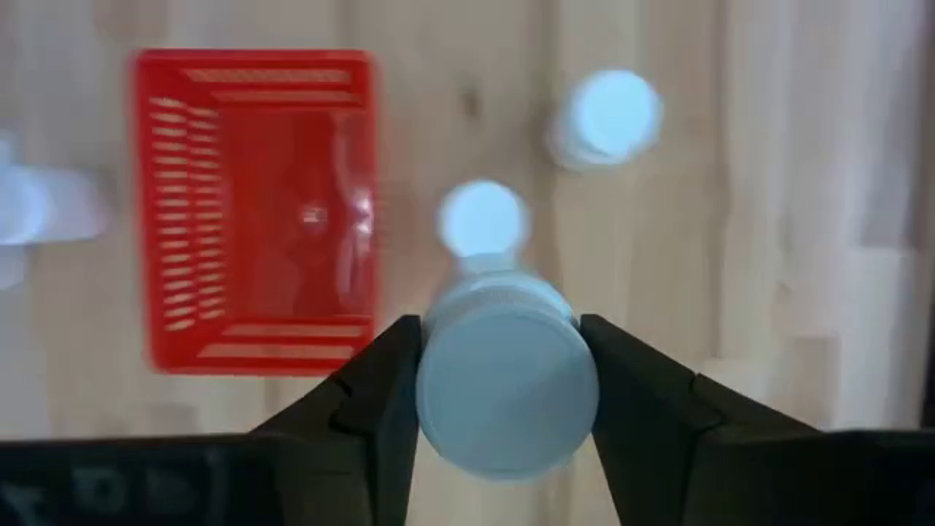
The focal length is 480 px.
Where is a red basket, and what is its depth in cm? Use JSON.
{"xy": [254, 117], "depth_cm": 27.4}
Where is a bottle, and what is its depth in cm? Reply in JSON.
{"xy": [507, 373], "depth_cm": 9.0}
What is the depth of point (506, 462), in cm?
9.2
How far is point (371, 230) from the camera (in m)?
0.281
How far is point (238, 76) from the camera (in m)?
0.238
